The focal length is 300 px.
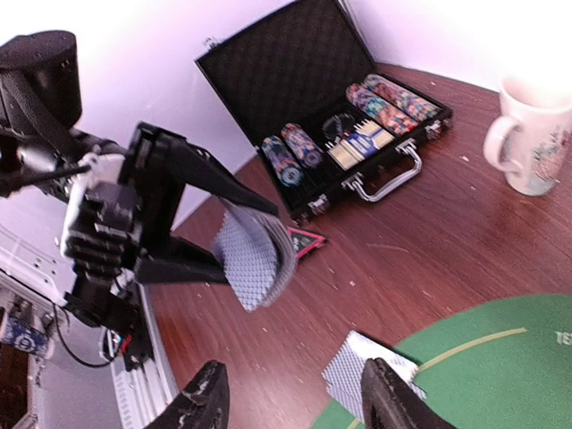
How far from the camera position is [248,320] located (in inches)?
15.32

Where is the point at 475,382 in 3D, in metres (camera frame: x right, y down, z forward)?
(0.175, 0.161, 0.220)

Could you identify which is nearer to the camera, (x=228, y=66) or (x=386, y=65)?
(x=228, y=66)

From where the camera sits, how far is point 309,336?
33.6 cm

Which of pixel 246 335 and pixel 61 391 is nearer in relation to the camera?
pixel 246 335

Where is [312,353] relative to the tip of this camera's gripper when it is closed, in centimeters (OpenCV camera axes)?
(2.4, 10.7, 23.0)

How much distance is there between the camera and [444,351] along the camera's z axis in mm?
253

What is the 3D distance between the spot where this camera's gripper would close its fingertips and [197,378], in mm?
33

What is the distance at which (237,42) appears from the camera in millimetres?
494

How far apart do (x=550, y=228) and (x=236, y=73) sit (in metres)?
0.549

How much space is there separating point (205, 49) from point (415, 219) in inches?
19.24

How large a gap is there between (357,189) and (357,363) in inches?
8.90

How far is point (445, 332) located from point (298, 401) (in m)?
0.175

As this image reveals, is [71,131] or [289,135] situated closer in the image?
[71,131]

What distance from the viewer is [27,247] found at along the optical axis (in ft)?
1.113

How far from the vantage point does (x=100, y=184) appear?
12.0cm

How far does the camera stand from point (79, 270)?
9.9 centimetres

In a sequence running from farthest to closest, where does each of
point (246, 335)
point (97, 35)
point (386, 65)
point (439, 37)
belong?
point (386, 65) > point (439, 37) > point (97, 35) > point (246, 335)

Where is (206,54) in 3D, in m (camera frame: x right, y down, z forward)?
(-0.152, -0.286, 0.490)

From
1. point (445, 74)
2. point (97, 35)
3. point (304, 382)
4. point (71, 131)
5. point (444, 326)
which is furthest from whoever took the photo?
point (445, 74)

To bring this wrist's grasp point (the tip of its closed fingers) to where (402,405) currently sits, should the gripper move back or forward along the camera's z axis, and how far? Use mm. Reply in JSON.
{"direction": "back", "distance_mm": 30}

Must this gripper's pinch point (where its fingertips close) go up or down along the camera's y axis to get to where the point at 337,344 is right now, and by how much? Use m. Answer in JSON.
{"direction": "down", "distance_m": 0.093}

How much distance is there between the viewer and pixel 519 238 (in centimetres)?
27.8

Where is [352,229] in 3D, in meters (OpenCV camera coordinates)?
(0.084, 0.023, 0.401)

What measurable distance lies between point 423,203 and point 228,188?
28.5 centimetres

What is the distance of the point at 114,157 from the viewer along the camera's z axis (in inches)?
6.10

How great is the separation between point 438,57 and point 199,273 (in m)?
0.580
